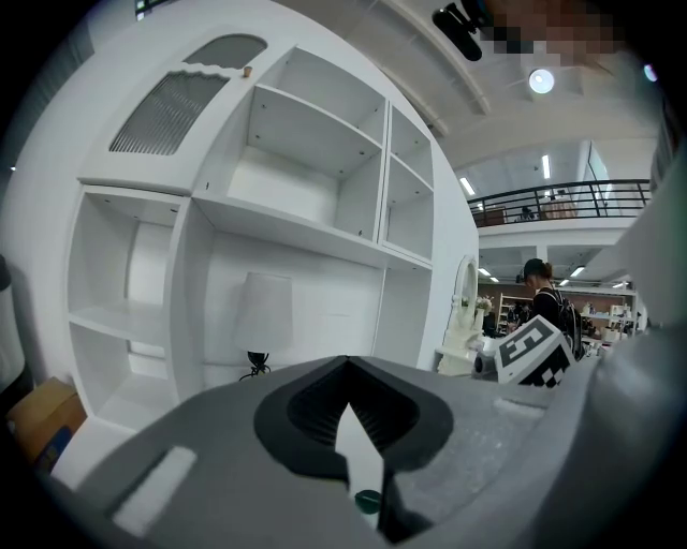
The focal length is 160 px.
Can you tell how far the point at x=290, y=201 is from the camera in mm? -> Approximately 511 mm.
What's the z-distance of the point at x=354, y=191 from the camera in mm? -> Approximately 503 mm.
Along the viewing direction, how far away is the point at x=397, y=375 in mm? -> Approximately 73 mm.
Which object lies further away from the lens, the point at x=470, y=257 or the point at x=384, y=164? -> The point at x=470, y=257.
